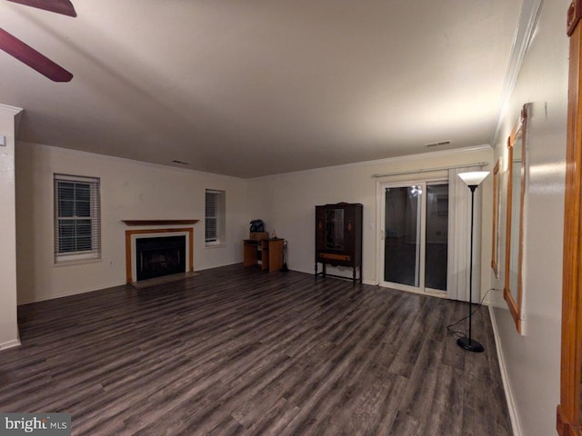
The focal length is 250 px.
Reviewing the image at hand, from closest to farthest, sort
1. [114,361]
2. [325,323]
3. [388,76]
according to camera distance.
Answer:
[388,76] < [114,361] < [325,323]

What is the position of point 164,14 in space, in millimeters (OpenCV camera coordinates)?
(-705, -1135, 1372)

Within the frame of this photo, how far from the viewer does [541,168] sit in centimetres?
121

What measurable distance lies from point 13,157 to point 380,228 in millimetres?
5328

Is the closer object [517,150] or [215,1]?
[215,1]

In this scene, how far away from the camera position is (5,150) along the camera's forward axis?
256 centimetres

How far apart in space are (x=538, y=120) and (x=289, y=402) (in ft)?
7.71

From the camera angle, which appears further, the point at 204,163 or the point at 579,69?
the point at 204,163

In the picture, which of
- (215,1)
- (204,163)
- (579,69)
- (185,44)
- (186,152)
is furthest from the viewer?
(204,163)

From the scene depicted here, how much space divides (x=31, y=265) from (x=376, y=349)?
520cm

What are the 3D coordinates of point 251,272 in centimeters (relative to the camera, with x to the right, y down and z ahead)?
(-96, 133, 598)

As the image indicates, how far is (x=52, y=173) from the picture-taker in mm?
4090

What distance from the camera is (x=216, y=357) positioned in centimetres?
244

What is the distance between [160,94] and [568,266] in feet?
9.48

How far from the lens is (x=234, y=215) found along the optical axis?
710cm

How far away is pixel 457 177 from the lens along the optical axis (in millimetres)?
4047

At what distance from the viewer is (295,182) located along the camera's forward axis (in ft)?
20.4

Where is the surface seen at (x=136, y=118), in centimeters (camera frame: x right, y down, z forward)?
(-177, -115, 284)

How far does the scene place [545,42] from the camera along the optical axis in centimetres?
116

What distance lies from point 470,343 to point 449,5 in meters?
3.03

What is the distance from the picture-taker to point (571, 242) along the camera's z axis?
30.8 inches

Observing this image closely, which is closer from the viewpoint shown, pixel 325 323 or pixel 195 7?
pixel 195 7

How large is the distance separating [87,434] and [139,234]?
4171 millimetres
